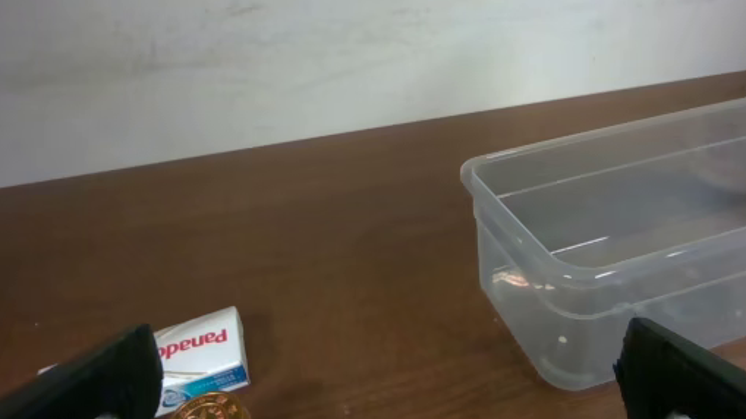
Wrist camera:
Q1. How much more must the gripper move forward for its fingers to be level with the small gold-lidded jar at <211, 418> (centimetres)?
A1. ~7.8 centimetres

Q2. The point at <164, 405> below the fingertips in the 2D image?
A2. yes

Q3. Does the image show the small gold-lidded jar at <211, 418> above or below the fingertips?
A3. below

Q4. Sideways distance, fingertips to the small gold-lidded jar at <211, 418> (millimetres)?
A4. left by 84 millimetres

